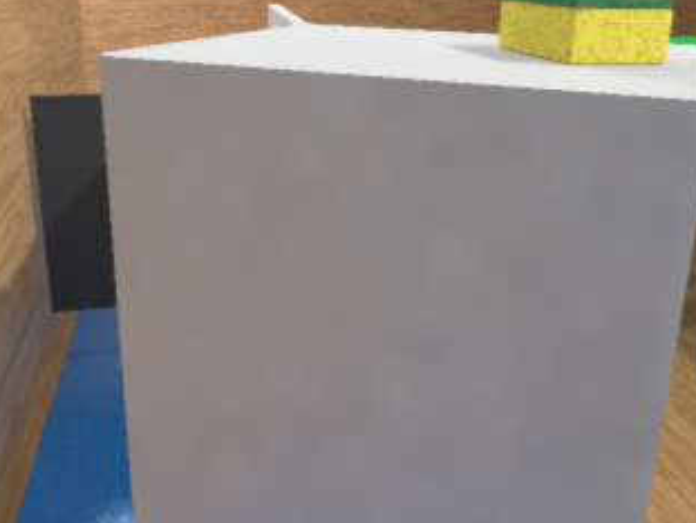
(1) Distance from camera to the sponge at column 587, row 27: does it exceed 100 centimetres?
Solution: no
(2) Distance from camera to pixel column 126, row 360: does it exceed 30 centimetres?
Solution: yes
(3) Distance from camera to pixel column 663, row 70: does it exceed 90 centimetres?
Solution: no
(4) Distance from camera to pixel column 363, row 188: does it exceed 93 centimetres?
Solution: no
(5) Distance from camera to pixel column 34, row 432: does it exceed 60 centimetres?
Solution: yes
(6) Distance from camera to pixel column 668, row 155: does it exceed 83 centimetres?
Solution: no
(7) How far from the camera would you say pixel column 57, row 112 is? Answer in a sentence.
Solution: Pixel column 57, row 112 is at a depth of 122.6 centimetres.
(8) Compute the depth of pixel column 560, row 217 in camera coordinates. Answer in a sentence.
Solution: The depth of pixel column 560, row 217 is 43.5 centimetres.
